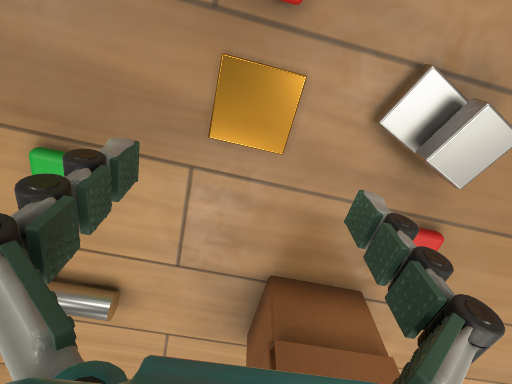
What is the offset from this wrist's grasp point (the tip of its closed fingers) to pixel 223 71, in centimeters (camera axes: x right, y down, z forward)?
(-2.5, -9.8, 8.6)

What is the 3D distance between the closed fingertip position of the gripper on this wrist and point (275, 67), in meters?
0.134

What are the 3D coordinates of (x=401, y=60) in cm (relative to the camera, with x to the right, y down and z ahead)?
(12.3, -11.2, 23.5)

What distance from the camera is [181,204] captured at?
305mm

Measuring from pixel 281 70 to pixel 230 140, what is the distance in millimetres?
77

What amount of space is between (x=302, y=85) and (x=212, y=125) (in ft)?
0.289

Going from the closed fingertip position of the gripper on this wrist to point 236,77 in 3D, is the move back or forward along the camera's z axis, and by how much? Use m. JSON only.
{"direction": "forward", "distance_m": 0.089}

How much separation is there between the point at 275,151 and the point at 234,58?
90mm

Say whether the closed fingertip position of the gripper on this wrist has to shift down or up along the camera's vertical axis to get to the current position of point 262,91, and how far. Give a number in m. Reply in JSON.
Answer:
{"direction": "up", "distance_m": 0.084}

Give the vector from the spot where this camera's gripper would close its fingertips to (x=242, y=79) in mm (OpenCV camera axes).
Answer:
(-9, -93, 89)

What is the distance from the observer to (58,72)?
0.240m

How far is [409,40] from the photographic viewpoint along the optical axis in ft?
0.749

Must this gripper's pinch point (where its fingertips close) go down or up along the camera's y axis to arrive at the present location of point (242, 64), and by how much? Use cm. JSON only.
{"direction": "up", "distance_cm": 10.3}

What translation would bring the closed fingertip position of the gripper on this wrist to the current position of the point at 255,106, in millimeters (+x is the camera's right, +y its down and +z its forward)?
(3, -73, 100)

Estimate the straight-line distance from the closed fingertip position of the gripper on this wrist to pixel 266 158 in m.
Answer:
0.133

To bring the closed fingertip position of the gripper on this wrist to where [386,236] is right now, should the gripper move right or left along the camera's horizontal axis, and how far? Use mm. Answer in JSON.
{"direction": "right", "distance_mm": 60}

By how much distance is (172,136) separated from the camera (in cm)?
26.8

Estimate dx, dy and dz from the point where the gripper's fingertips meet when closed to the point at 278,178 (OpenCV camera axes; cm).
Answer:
(2.7, -1.0, 14.0)

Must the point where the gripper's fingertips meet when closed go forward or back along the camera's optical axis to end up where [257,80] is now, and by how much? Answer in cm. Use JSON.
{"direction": "forward", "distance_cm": 9.0}

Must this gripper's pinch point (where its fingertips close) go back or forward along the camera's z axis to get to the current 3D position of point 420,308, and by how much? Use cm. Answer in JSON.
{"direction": "back", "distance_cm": 5.4}
